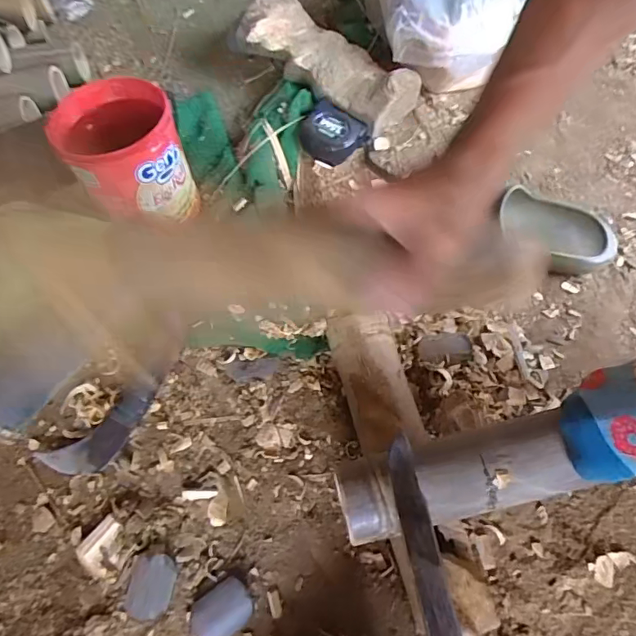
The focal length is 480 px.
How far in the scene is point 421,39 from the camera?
67.4 cm

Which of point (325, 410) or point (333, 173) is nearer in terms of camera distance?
point (325, 410)

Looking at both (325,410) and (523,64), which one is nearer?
(523,64)

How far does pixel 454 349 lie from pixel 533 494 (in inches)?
7.21

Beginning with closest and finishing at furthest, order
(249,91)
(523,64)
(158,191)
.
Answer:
(523,64) < (158,191) < (249,91)

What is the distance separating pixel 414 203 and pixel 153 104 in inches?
17.44

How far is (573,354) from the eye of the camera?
0.552 metres

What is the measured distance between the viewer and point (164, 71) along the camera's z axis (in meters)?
0.798

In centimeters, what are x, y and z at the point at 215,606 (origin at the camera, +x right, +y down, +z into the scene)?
(-9.7, 27.3, 45.2)

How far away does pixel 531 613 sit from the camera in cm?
44.3

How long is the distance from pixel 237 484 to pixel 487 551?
259 millimetres

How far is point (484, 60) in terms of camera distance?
27.64 inches

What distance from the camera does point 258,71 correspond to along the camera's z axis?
0.800m

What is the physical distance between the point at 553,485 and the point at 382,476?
14.7 centimetres

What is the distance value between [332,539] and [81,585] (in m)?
0.250

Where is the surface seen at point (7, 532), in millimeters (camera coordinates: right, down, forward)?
(-321, 222, 494)

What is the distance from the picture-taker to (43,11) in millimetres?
834

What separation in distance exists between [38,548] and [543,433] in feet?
1.652

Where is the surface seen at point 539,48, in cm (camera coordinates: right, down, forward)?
(13.4, -16.3, 28.9)

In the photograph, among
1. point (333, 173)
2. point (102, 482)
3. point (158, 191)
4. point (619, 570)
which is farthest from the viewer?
point (333, 173)

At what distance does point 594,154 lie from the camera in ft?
2.277

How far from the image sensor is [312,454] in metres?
0.514

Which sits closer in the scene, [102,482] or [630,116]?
[102,482]
